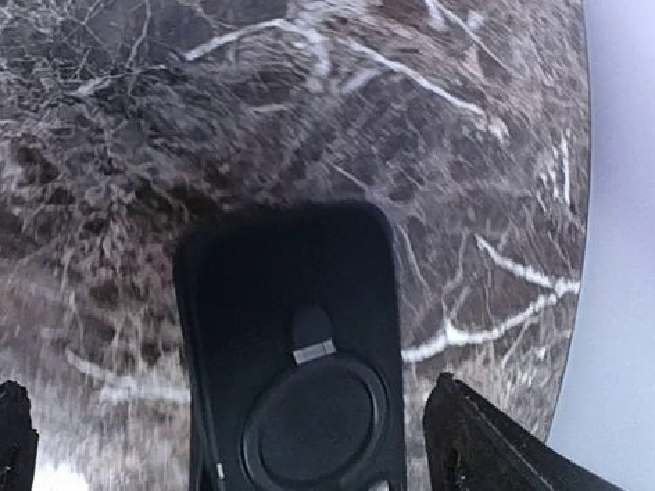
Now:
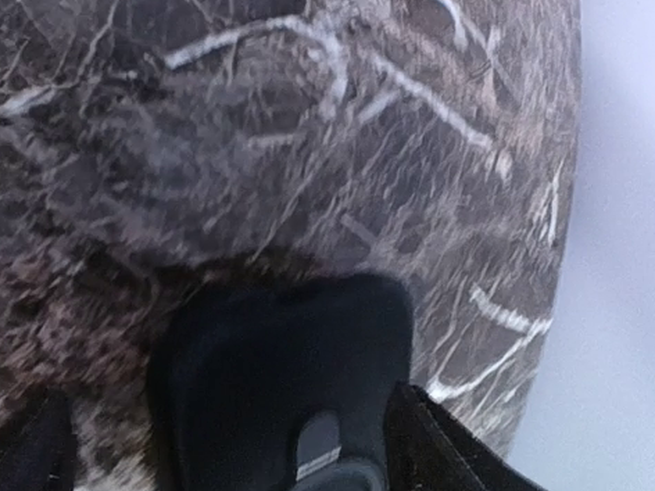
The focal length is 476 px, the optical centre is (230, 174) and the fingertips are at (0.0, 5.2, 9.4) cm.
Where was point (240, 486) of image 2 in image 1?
[251, 365]
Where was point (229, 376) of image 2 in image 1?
[236, 266]
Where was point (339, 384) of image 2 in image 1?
[327, 286]
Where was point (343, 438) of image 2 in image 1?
[336, 336]
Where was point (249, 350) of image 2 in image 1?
[252, 247]
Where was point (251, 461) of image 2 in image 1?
[259, 343]
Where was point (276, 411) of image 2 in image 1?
[278, 302]
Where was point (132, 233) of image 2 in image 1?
[168, 174]
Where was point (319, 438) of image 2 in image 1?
[312, 328]
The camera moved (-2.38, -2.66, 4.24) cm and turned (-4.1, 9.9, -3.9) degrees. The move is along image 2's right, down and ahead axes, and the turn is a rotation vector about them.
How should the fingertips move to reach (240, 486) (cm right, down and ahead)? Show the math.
In image 1: (251, 365)
Lens distortion: too large to triangulate
Depth ≈ 9.5 cm
Right of the camera ≈ 0.3 cm
Down from the camera ≈ 7.3 cm
Offset = (right, down, depth) - fingertips = (0.3, 7.3, 9.5) - (0.0, 5.2, 9.4) = (0.3, 2.1, 0.1) cm
Between the fingers? no
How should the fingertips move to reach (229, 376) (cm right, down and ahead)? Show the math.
In image 1: (236, 266)
Lens distortion: too large to triangulate
Depth ≈ 9.3 cm
Right of the camera ≈ 0.0 cm
Down from the camera ≈ 4.2 cm
Offset = (right, down, depth) - fingertips = (0.0, 4.2, 9.3) - (0.0, 5.2, 9.4) = (0.0, -1.0, -0.1) cm
Between the fingers? yes
